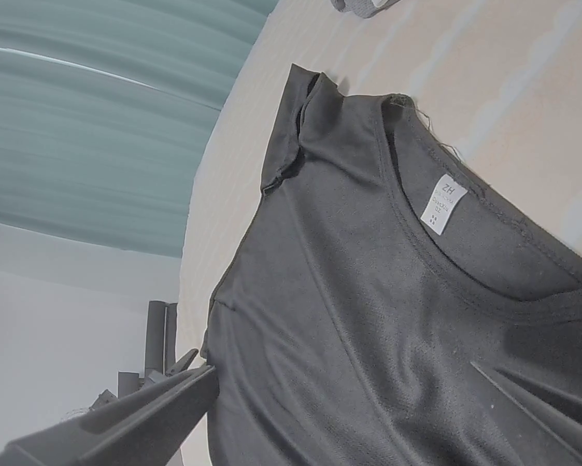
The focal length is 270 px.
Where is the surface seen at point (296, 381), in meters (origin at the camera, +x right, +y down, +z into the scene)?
(0.002, 0.138, 0.232)

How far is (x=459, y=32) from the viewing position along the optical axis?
0.140 metres

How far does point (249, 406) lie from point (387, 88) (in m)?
0.378

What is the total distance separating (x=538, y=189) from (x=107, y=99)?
1901mm

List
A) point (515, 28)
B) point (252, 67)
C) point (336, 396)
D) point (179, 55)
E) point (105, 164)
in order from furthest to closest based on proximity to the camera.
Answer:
point (105, 164)
point (179, 55)
point (252, 67)
point (336, 396)
point (515, 28)

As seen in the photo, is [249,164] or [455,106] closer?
[455,106]

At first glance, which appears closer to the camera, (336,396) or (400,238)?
(400,238)

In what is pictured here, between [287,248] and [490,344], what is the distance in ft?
0.734

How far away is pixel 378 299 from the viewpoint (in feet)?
0.547

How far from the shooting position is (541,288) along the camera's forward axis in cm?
8.3

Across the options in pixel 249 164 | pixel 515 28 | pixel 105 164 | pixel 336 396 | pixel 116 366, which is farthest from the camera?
pixel 116 366

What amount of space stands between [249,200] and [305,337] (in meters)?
0.275

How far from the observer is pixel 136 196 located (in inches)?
76.69

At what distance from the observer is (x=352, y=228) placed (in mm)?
206

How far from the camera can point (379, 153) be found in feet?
0.605

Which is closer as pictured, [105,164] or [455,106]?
[455,106]

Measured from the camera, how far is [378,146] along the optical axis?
18.5 cm

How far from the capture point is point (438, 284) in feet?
0.426

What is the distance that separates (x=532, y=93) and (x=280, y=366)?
0.300 metres

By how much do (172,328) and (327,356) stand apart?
240.7cm

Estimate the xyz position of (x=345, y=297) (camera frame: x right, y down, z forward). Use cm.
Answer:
(3.9, 4.7, 19.0)

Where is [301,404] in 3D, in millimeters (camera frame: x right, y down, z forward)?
(6, 150, 212)

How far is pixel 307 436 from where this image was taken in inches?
8.09
